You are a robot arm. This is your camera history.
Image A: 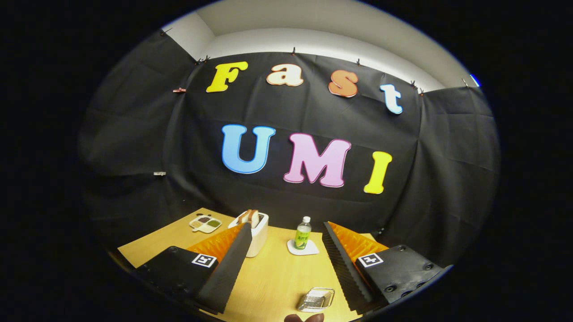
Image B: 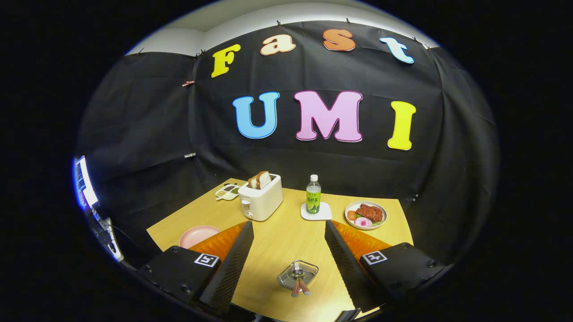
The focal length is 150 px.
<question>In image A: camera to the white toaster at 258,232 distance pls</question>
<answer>0.527 meters</answer>
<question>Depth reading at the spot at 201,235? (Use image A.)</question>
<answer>0.589 meters</answer>
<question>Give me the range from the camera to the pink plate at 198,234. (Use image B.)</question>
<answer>0.484 meters</answer>
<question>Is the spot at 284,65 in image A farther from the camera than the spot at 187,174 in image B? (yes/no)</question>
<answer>no</answer>
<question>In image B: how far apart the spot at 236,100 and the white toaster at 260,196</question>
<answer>0.768 meters</answer>
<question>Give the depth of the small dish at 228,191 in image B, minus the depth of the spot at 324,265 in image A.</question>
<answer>0.422 meters</answer>
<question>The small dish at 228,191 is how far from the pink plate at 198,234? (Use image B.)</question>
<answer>0.455 meters</answer>
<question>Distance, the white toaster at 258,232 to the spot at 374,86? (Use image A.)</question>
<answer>1.259 meters</answer>
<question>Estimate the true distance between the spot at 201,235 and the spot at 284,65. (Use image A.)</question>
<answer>1.319 meters</answer>
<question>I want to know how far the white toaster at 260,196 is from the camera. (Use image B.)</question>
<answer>0.585 meters</answer>
